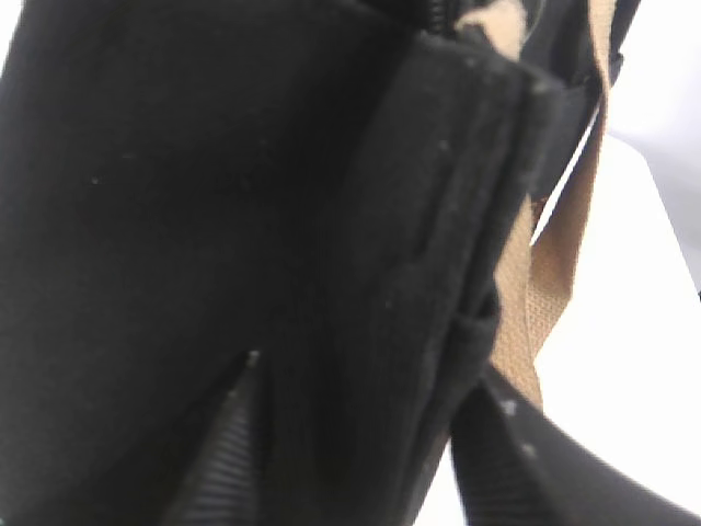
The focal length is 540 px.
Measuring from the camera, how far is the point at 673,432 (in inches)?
9.03

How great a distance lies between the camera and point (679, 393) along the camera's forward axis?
247 mm

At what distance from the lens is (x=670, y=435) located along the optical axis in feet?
0.75

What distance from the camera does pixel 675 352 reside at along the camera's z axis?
0.873 feet
